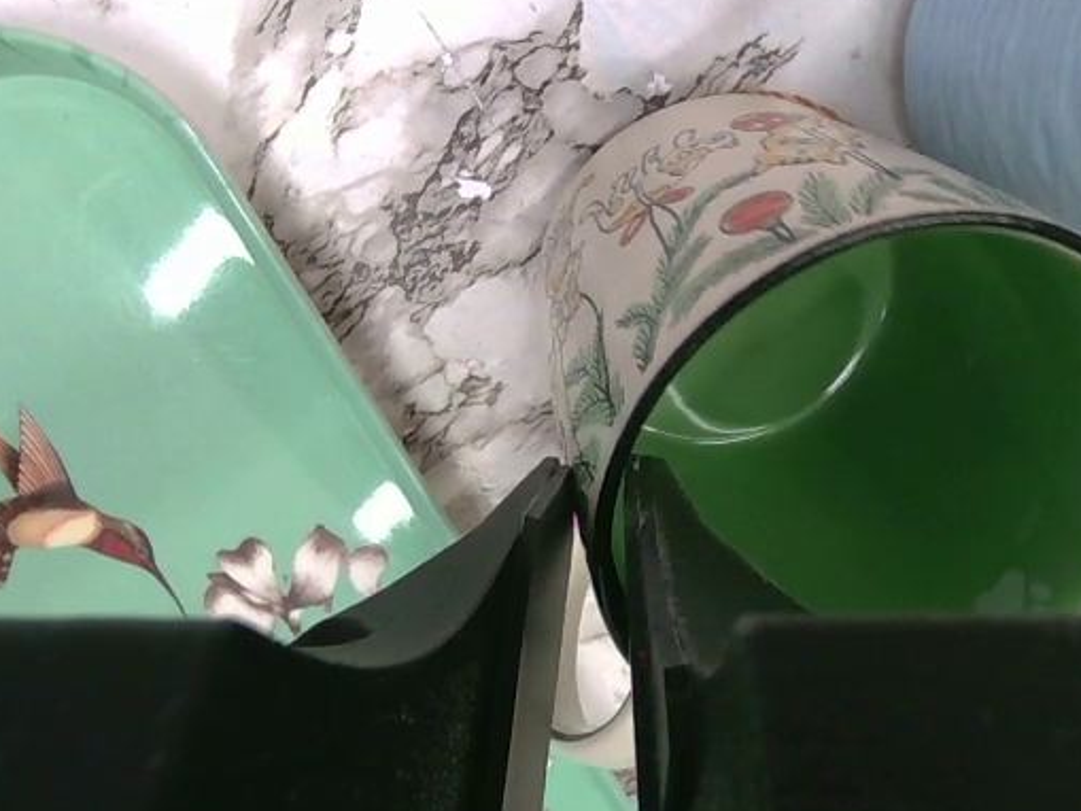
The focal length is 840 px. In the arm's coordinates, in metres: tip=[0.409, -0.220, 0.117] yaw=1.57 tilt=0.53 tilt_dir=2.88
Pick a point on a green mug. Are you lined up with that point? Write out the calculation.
Green mug: at (901, 385)
Going straight down, the gripper lands at: (598, 473)
Gap right in the image ≈ 0.081 m
Gap up in the image ≈ -0.007 m (as if seen from straight overhead; perspective puts the point's pixel above the landing spot)
Image right, in the arm's axes = (cos(yaw), sin(yaw)) = (cos(1.57), sin(1.57)) = (0.001, 1.000)
Image up, in the arm's axes = (-sin(yaw), cos(yaw)) = (-1.000, 0.001)
Move = gap right × image right + gap up × image up = 0.081 × (0.001, 1.000) + (-0.007) × (-1.000, 0.001) = (0.007, 0.081) m
Target = tip + move = (0.409, -0.220) + (0.007, 0.081) = (0.416, -0.139) m
Distance to move = √(0.007² + 0.081²) = 0.081 m
Lined up (within 0.02 m)? 0.081 ≥ 0.02, so no
